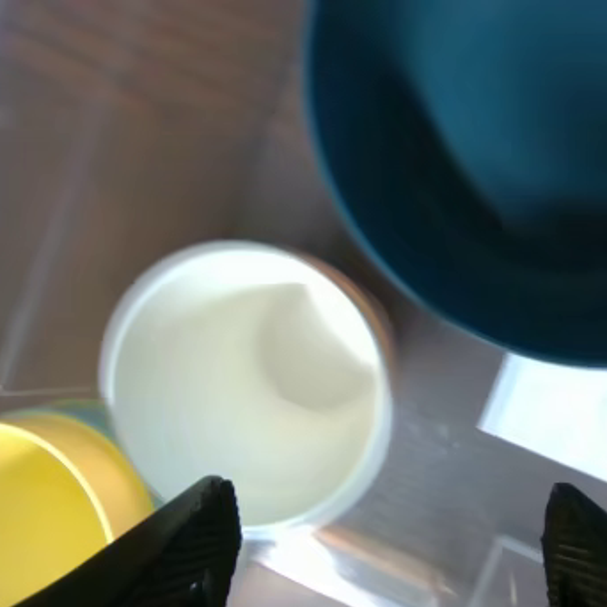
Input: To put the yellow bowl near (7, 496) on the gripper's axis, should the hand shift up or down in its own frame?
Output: Down
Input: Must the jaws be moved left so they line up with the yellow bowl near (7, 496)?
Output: Yes
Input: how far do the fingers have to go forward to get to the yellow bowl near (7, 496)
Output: 7.5 cm
